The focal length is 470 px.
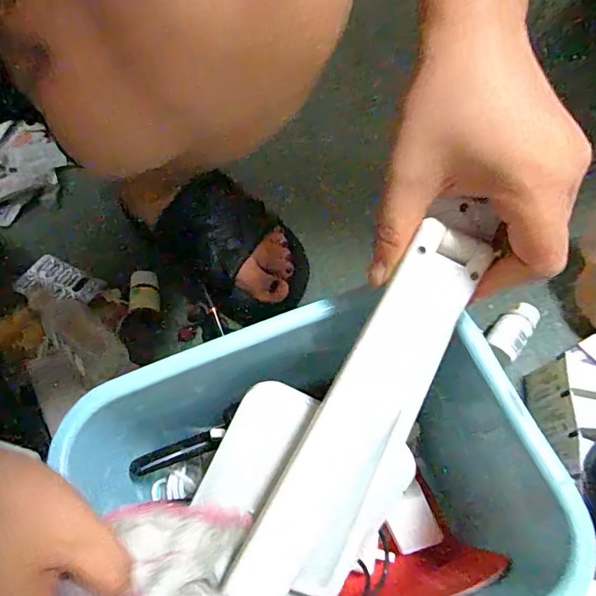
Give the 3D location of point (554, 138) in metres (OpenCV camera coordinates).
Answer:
(0.103, -0.063, 0.207)

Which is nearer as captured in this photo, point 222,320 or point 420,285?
point 420,285

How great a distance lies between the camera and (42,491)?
0.583 ft

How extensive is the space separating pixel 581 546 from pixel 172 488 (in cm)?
28.0

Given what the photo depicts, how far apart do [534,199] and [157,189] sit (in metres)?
0.334

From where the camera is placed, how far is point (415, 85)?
231mm

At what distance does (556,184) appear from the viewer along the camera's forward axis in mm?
202

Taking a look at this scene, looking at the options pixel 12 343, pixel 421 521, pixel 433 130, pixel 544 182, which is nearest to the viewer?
pixel 544 182

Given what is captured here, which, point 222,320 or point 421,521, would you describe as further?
point 222,320

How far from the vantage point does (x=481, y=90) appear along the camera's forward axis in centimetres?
21.8

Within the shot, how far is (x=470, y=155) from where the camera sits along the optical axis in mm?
218

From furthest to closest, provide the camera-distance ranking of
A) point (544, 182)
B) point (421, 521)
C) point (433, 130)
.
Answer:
1. point (421, 521)
2. point (433, 130)
3. point (544, 182)

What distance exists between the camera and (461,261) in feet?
0.793

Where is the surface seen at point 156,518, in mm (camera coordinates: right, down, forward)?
(-72, 112, 224)

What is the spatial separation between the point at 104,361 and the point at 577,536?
41.2 cm

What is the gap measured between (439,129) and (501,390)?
14.8 centimetres

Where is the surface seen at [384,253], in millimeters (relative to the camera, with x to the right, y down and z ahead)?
(43, -21, 249)

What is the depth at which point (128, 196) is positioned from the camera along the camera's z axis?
17.61 inches

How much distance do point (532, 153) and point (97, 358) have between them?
414 millimetres

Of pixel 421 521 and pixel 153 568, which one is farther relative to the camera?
pixel 421 521

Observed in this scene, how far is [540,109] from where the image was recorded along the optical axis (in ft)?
0.698

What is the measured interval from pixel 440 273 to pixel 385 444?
10.5 centimetres

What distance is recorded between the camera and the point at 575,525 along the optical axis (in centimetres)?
24.3
